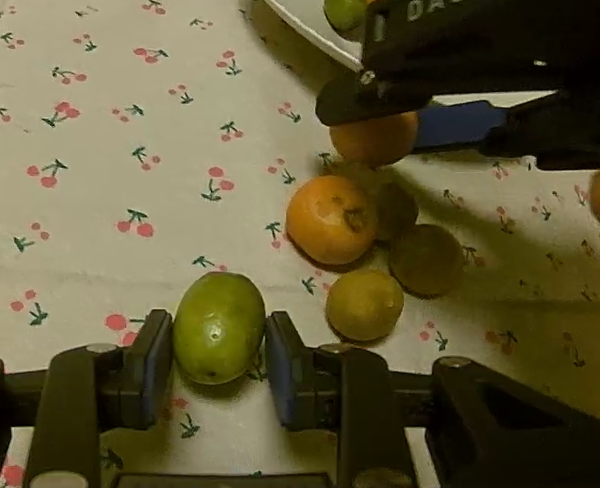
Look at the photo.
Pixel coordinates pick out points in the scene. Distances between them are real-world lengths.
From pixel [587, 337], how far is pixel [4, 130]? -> 28.7 cm.
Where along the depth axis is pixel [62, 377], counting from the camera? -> 9.0 cm.
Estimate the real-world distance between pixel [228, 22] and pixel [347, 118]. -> 13.9 cm.
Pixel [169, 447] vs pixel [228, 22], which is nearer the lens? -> Pixel [169, 447].
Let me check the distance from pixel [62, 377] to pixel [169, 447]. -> 7.9 cm.
